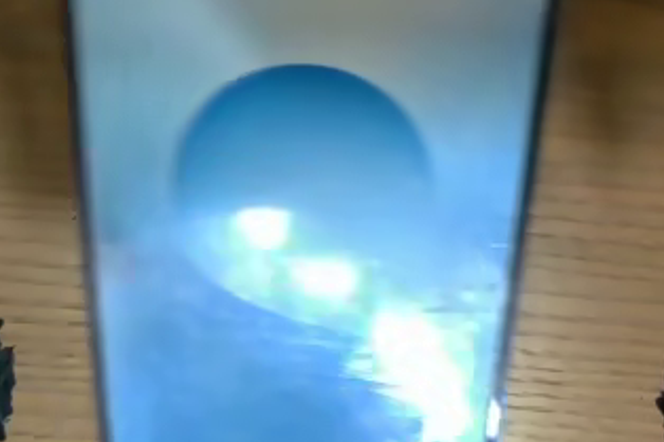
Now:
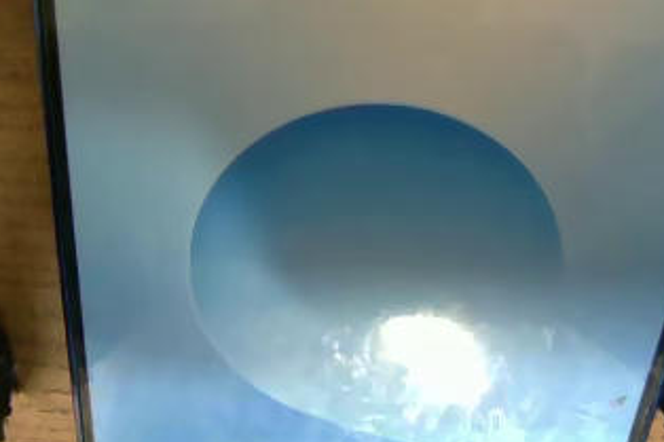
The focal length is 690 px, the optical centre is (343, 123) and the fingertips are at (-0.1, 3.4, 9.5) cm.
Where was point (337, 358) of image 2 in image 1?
[279, 262]
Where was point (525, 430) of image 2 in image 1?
[423, 315]
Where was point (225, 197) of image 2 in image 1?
[196, 135]
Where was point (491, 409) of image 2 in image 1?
[395, 298]
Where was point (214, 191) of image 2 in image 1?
[189, 130]
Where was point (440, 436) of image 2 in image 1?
[361, 323]
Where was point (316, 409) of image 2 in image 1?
[268, 304]
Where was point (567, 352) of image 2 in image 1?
[450, 250]
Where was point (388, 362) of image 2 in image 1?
[315, 264]
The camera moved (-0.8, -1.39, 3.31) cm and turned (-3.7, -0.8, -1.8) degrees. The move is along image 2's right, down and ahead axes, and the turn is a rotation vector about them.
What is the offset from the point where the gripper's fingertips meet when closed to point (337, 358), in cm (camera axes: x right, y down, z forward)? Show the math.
In image 1: (279, 262)
Lens distortion: small
Without the rotation = (279, 262) rotated by (3.7, 0.8, 1.8) degrees = (286, 214)
Disparity in y = 214 - 358 = -144 px
Pixels from centre = 214 - 123 = 91 px
Depth = (focal length * move down - pixels from centre * move ahead) / disparity = (690 * (-1.39) - 91 * 3.31) / (-144) = (-959.1 - 301.21) / (-144) = -1260.31 / (-144) = 8.8 cm
Right of the camera = (x - centre x) * depth / focal length = (337 - 343) * 8.8 / 690 = -0.1 cm
Down from the camera = (y - centre y) * depth / focal length = (358 - 123) * 8.8 / 690 = 3.0 cm
From the fingertips = (right, down, depth) - fingertips = (-0.1, 3.0, 8.8) - (-0.1, 3.4, 9.5) = (0.0, -0.4, -0.7) cm
Is that point where the fingertips would close? yes
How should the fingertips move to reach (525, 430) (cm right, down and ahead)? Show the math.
In image 1: (423, 315)
Lens distortion: small
Without the rotation = (423, 315) rotated by (3.7, 0.8, 1.8) degrees = (426, 271)
Disparity in y = 271 - 430 = -159 px
Pixels from centre = 271 - 123 = 148 px
Depth = (focal length * move down - pixels from centre * move ahead) / disparity = (690 * (-1.39) - 148 * 3.31) / (-159) = (-959.1 - 489.88) / (-159) = -1448.98 / (-159) = 9.1 cm
Right of the camera = (x - centre x) * depth / focal length = (525 - 343) * 9.1 / 690 = 2.4 cm
Down from the camera = (y - centre y) * depth / focal length = (430 - 123) * 9.1 / 690 = 4.0 cm
From the fingertips = (right, down, depth) - fingertips = (2.4, 4.0, 9.1) - (-0.1, 3.4, 9.5) = (2.5, 0.6, -0.4) cm
Is that point where the fingertips would close? maybe
